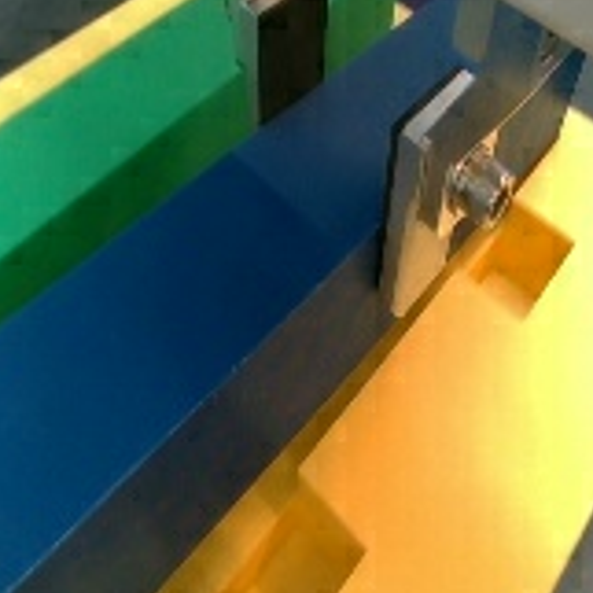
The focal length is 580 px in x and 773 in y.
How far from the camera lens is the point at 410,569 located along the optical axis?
13.1 cm

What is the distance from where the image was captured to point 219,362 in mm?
105

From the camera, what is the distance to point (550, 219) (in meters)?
0.19

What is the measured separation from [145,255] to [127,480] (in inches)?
1.50

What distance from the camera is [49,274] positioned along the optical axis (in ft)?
0.52

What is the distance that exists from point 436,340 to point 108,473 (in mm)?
99

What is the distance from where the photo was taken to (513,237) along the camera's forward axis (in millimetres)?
196

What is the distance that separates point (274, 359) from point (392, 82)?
0.07 m

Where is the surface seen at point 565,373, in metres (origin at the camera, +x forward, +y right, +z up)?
(0.156, 0.074, -0.016)

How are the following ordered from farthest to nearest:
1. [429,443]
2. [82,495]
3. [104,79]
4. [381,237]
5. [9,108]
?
[9,108], [104,79], [429,443], [381,237], [82,495]

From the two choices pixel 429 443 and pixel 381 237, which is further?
pixel 429 443

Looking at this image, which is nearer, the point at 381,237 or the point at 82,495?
the point at 82,495

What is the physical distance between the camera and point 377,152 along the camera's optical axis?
136mm

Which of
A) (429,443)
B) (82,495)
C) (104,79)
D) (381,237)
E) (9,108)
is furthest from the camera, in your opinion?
(9,108)

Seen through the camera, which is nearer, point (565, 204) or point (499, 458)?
point (499, 458)

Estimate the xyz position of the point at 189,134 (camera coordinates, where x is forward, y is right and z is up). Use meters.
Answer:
(0.177, -0.032, 0.037)

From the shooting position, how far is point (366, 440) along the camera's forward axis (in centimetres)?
14.8

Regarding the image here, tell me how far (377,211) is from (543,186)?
95 mm

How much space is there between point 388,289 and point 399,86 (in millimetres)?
46

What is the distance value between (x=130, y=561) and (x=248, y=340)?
3.8 centimetres

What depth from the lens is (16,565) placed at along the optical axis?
0.281 ft

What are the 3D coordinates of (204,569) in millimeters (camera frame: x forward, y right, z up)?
(143, -23, -51)

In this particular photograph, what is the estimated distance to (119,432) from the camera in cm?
9.7
